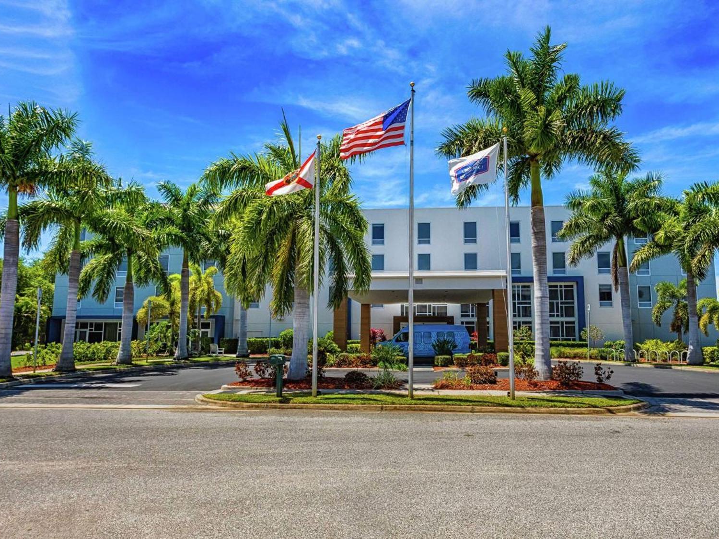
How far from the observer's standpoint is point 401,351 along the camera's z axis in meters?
27.3

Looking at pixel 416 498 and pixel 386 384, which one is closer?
pixel 416 498

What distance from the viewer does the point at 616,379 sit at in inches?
779

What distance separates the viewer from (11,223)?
20.3 metres

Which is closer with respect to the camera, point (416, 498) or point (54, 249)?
point (416, 498)

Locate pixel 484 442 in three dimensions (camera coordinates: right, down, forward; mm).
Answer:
(2024, 2793, 8439)

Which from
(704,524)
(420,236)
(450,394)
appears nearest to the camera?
(704,524)

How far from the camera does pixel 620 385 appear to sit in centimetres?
1721

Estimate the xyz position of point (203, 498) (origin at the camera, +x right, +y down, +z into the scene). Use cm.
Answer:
(-161, 239, 572)

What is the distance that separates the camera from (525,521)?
4850 millimetres

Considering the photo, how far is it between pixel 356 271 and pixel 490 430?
8.01 meters

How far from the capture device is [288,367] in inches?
677

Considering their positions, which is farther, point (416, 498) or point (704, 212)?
point (704, 212)

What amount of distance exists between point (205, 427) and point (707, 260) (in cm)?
2464

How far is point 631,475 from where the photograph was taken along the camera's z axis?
633 centimetres

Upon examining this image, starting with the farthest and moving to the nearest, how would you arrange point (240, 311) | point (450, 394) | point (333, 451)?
point (240, 311) > point (450, 394) > point (333, 451)

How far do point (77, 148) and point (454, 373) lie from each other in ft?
57.2

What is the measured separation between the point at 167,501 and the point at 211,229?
1388 cm

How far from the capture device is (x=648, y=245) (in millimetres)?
29390

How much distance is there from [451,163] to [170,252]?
132ft

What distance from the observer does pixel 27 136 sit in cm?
2038

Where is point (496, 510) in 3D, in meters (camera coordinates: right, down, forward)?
(1.36, 2.38, 5.16)

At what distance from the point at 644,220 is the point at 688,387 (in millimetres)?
14537
